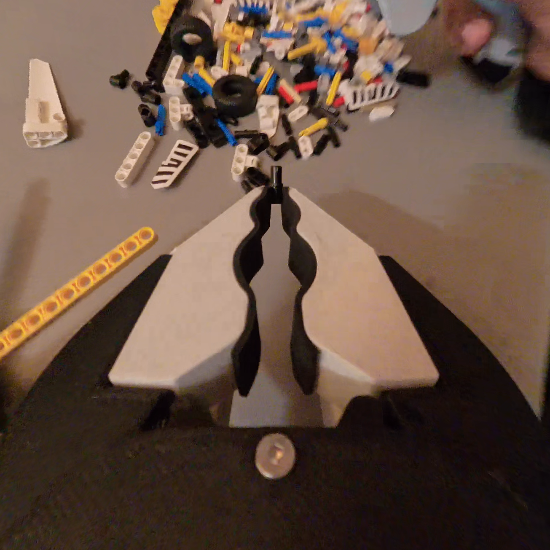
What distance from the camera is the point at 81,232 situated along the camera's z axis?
0.20 metres

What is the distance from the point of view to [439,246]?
193 millimetres

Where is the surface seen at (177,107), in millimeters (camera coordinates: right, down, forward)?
(-65, -114, 215)

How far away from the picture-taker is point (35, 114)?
8.39 inches

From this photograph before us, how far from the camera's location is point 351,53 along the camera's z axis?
0.22m

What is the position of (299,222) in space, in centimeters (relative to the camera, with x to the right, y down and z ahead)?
(0.8, -1.8, 10.9)

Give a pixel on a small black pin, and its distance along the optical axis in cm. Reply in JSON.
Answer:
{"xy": [275, 176], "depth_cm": 14.1}

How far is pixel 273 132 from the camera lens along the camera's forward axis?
21.5 centimetres

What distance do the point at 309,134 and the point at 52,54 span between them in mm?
210

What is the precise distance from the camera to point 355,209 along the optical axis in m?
0.20

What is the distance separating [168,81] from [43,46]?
0.377 ft

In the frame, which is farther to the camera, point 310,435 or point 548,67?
point 548,67

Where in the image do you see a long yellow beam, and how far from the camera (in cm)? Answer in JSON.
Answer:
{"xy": [52, 305], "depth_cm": 15.3}

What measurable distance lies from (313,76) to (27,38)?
0.23m

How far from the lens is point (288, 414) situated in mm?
170

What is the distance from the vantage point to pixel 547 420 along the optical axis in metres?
0.17

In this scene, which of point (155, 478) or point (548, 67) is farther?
point (548, 67)

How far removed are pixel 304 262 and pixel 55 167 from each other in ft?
0.64
